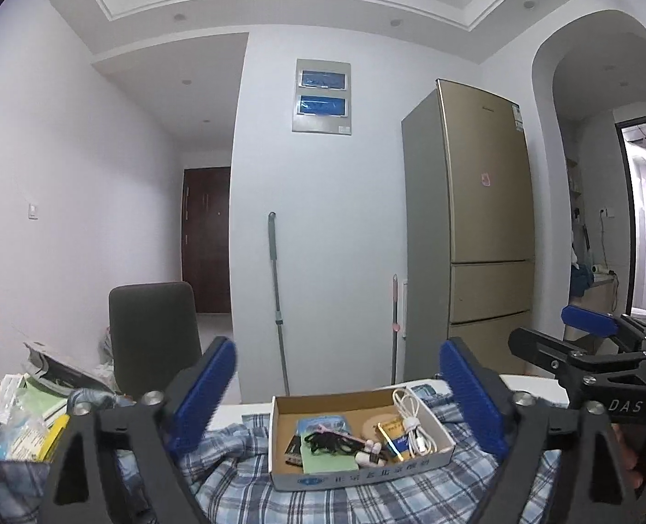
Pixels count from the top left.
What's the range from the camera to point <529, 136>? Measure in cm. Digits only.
126.9
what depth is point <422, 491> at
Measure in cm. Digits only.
25.1
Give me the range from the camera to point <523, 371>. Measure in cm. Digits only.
115.7
